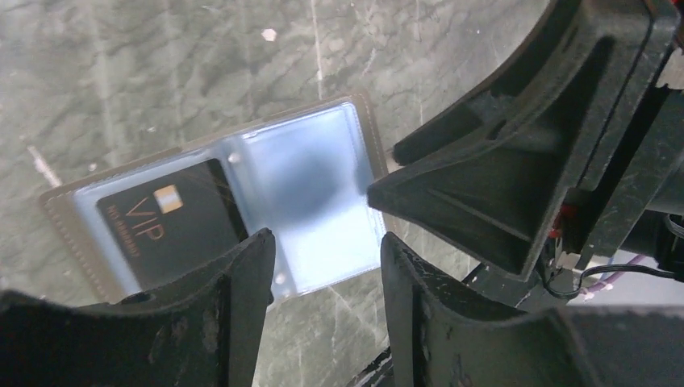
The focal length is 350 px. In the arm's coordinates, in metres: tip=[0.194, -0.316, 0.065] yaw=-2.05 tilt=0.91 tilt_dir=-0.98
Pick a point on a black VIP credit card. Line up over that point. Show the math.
Black VIP credit card: pixel (174, 221)
Spot straight below the gripper: (287, 219)
Gap right in the image ≈ -0.055 m
Gap up in the image ≈ 0.004 m
Image right, in the arm's axes = (cos(yaw), sin(yaw)) = (cos(-2.05), sin(-2.05)) = (-0.461, -0.887)
Image up, in the arm's axes = (-sin(yaw), cos(yaw)) = (0.887, -0.461)
Move = gap right × image right + gap up × image up = -0.055 × (-0.461, -0.887) + 0.004 × (0.887, -0.461) = (0.029, 0.047) m
Target = tip + move = (0.194, -0.316) + (0.029, 0.047) = (0.223, -0.269) m
Distance to move = √(0.029² + 0.047²) = 0.055 m
Already lined up (within 0.02 m)? 0.055 ≥ 0.02, so no
